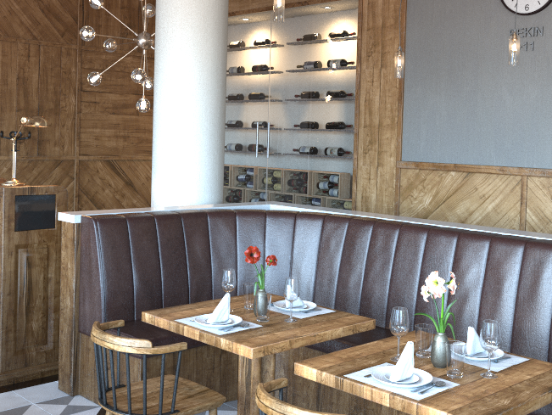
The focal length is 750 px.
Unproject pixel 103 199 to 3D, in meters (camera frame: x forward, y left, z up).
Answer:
(9.63, 2.20, 0.10)

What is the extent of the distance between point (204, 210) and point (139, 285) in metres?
0.77

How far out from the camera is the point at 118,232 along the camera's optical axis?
186 inches

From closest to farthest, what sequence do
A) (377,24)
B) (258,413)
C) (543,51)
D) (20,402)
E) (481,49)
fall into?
(258,413) → (20,402) → (543,51) → (481,49) → (377,24)

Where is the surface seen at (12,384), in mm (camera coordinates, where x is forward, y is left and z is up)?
(5030, 1733, -1161)

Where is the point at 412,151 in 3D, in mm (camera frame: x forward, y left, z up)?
(7328, -1336, 549)

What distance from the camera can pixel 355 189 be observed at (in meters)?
7.84

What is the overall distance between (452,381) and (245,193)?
639 cm

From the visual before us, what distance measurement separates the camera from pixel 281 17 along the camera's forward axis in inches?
203

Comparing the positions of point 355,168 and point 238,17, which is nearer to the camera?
point 355,168

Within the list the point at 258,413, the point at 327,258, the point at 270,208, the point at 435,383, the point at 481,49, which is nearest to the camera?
the point at 435,383

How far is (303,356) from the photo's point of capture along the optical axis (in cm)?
470

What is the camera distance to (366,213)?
5395 mm

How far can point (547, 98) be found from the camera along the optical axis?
630 cm

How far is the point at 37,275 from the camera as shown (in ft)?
16.8

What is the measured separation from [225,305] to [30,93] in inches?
237

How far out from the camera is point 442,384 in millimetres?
2855

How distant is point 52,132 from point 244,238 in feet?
15.2

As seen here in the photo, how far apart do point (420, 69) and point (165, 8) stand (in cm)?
265

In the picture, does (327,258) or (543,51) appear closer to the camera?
(327,258)

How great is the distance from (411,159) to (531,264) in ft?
10.9

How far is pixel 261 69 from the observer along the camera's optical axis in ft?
29.1

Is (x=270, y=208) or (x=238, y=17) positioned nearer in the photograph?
(x=270, y=208)
